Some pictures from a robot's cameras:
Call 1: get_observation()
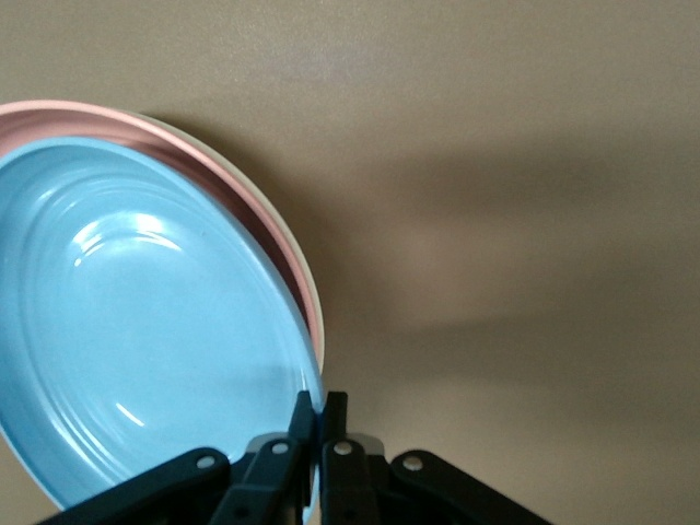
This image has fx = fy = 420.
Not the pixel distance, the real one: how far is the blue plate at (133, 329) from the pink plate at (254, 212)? Approximately 79 millimetres
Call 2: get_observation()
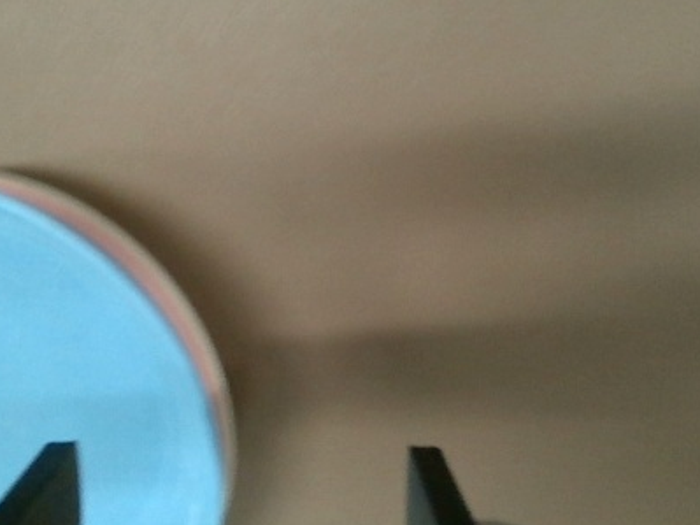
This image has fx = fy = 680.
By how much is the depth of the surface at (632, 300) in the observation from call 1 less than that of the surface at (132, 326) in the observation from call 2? 47 millimetres
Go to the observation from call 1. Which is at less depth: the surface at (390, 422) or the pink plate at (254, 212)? The pink plate at (254, 212)
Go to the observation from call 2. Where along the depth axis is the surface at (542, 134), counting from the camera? Approximately 229 millimetres
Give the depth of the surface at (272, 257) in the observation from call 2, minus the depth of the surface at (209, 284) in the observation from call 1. 79 millimetres
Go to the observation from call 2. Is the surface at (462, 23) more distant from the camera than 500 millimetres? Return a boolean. False
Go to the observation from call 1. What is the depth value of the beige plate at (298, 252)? Approximately 169 millimetres
